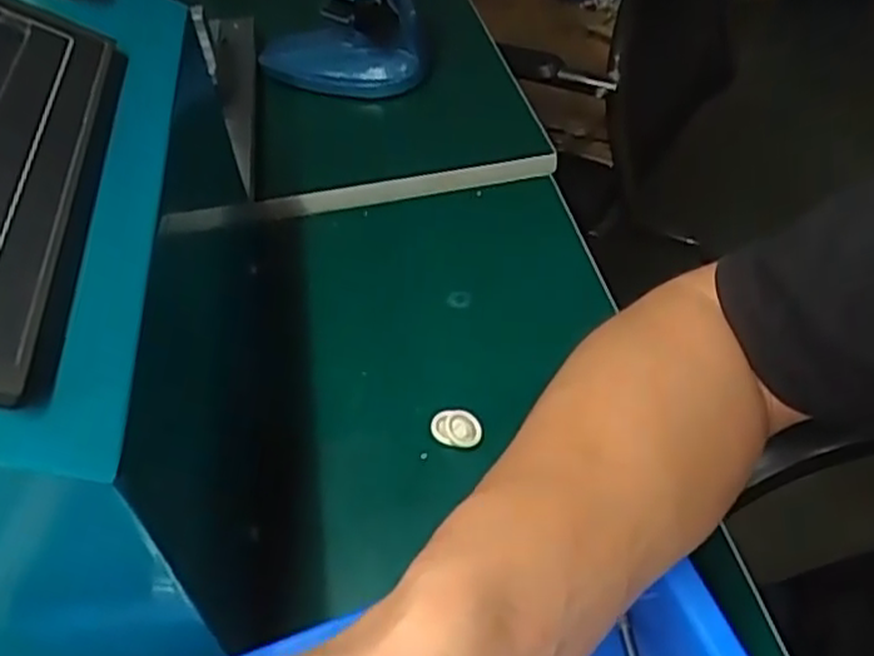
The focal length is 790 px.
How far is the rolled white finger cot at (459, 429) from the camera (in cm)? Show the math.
Edges: (429, 429), (482, 429)
Actual span ≈ 2.7 cm
Span in pixels = 482 - 429 = 53 px
Depth = focal length · actual span / span in pixels = 790 · 2.7 / 53 = 40.2 cm
